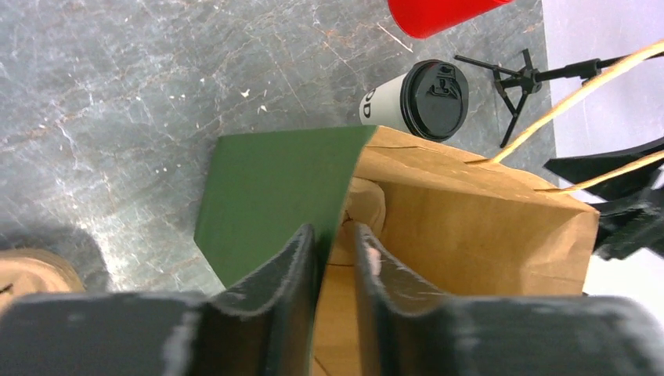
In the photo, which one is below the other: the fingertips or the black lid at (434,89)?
The fingertips
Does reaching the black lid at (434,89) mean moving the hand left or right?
Right
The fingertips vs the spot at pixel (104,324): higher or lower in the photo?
Higher
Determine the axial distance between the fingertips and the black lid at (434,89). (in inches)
Roughly 9.0 inches
